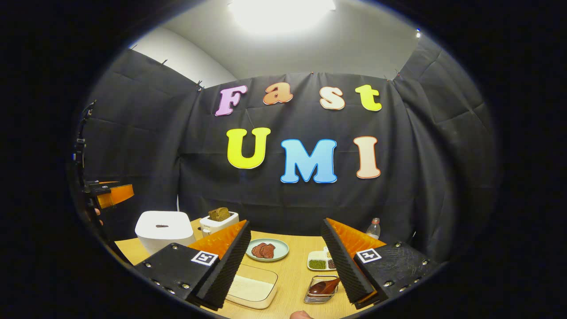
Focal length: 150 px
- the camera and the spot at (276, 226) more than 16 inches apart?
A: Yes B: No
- A
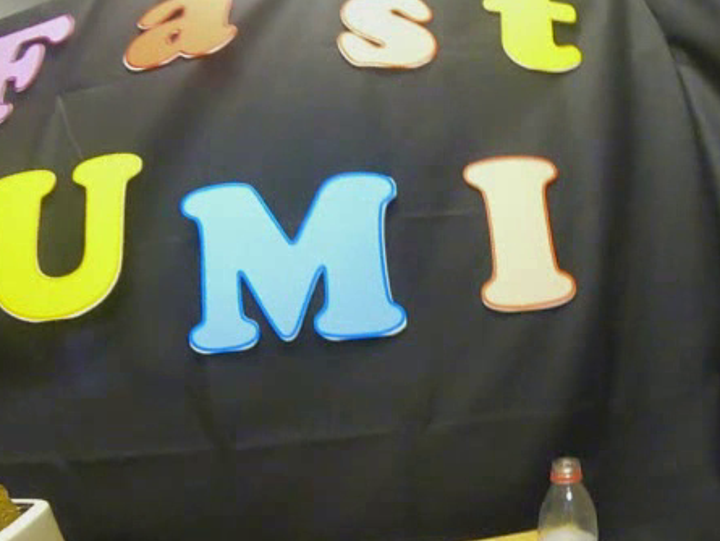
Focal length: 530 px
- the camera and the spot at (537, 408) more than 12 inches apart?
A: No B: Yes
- B
